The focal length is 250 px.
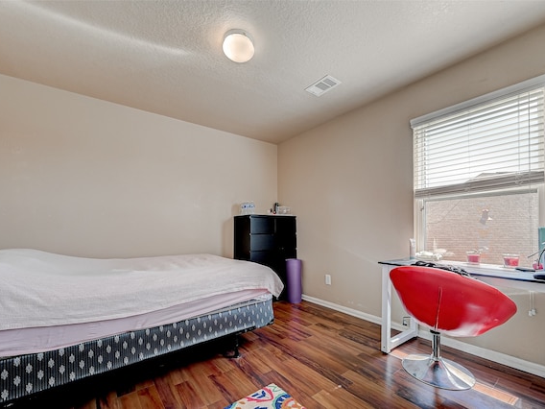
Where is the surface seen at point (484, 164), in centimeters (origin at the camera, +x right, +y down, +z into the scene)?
(176, -33, 205)

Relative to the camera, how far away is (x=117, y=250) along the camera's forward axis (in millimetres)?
2902

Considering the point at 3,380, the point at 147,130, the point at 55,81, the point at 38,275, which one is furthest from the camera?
the point at 147,130

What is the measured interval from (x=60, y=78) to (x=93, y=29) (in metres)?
0.97

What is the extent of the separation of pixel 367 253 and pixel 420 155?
1.21m

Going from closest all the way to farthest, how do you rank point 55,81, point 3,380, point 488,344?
point 3,380 < point 488,344 < point 55,81

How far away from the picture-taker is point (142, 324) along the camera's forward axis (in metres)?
1.72

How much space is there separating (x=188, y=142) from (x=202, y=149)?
0.21 m

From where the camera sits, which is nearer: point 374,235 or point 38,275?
point 38,275

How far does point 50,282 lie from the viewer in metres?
1.52

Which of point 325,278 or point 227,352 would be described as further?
point 325,278

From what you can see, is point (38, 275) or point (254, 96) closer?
point (38, 275)

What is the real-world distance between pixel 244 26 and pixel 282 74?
64 centimetres

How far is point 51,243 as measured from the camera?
257 cm

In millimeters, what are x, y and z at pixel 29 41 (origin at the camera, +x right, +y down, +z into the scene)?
(-1874, -1255, 1977)

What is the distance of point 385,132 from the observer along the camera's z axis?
9.16ft

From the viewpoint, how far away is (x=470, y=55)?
2105mm

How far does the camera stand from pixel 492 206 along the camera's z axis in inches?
80.1

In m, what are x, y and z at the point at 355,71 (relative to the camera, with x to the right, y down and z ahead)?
(0.77, -1.23, 2.31)

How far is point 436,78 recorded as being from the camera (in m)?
2.38

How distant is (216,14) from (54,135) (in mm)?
2176

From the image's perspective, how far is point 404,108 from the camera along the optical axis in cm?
262

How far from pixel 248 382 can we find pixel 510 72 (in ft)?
10.0
